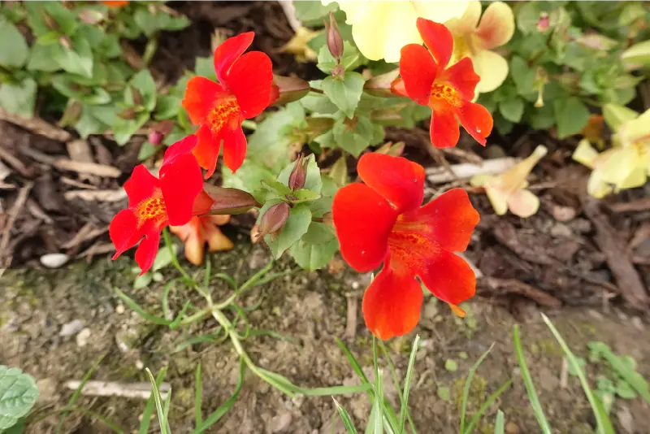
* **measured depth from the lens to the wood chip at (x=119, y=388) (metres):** 0.178
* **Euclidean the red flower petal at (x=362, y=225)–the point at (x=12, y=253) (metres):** 0.139
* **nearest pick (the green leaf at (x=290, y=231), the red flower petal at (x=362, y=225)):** red flower petal
